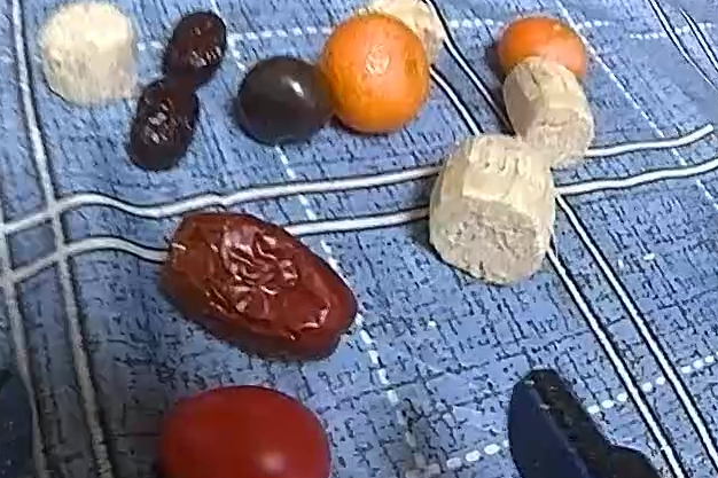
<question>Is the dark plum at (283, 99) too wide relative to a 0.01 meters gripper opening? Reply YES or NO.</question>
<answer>YES</answer>
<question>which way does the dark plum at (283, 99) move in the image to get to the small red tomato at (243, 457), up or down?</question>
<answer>Down</answer>
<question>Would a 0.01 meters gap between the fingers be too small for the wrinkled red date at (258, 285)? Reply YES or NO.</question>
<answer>YES</answer>
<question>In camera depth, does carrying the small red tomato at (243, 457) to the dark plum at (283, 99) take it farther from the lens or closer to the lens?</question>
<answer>Farther</answer>
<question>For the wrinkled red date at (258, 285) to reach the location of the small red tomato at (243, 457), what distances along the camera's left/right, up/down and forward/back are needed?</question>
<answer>Left 0.002 meters, down 0.027 meters and back 0.031 meters</answer>
